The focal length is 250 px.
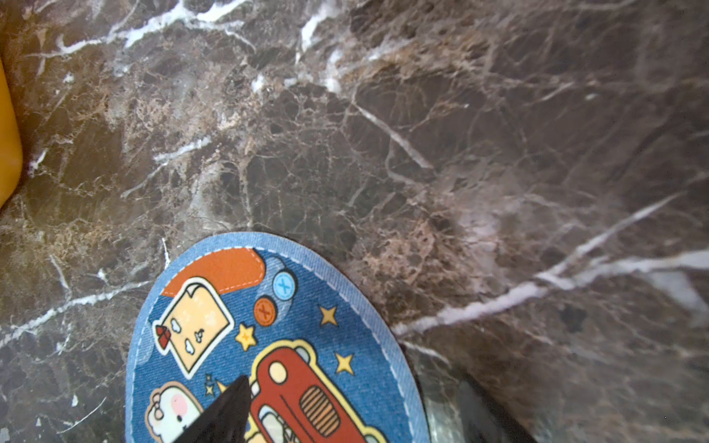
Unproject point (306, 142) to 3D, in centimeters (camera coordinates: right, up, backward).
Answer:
(-2.2, 3.7, -12.4)

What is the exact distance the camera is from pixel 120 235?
16.7 cm

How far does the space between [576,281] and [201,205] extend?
179mm

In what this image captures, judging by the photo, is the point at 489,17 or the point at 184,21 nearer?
the point at 489,17

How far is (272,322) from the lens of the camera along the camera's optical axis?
124 millimetres

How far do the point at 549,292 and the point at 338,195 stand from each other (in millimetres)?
90

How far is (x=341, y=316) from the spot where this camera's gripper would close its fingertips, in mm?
21

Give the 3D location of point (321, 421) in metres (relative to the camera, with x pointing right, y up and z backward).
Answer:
(-0.014, -0.087, -0.116)

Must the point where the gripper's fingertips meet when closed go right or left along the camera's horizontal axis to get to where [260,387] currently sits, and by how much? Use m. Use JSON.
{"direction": "left", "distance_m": 0.047}

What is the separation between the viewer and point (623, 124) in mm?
85

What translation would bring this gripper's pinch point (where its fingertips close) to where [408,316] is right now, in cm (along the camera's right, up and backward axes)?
(2.4, 1.3, -1.1)

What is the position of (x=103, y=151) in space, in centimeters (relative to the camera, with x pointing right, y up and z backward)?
(-17.5, 4.6, -17.4)

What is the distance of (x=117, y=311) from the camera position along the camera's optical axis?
0.544ft

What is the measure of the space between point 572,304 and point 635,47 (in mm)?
86

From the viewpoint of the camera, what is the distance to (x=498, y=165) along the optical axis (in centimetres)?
9.7

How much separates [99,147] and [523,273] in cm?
26.6

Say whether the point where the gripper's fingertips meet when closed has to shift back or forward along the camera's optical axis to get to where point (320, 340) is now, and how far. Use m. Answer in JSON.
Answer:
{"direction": "forward", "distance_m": 0.021}

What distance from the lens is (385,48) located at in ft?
0.368

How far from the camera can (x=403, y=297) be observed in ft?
0.352

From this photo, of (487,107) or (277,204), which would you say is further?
(277,204)

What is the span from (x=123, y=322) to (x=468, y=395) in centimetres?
20.7

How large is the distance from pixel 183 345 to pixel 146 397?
4.4 cm

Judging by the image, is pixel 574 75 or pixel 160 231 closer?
pixel 574 75

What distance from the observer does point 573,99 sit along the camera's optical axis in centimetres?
9.0

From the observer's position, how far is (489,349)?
96 mm
